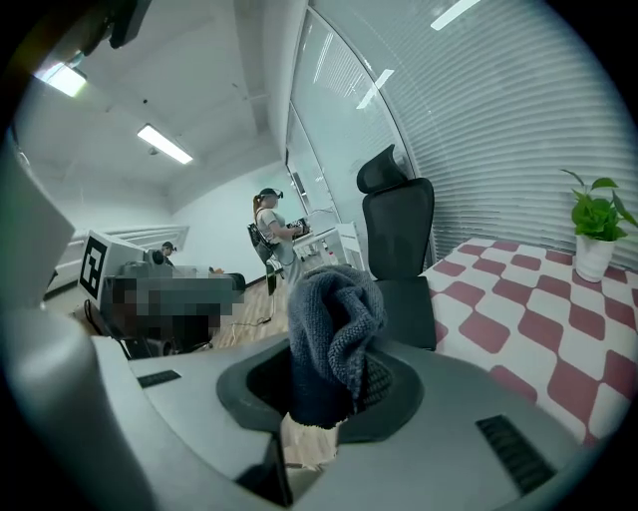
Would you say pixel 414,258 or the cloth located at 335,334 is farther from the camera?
pixel 414,258
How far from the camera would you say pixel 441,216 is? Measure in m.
0.555 meters
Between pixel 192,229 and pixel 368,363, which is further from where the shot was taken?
pixel 192,229
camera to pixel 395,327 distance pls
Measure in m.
0.252 meters
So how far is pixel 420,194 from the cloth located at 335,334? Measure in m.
0.605 meters
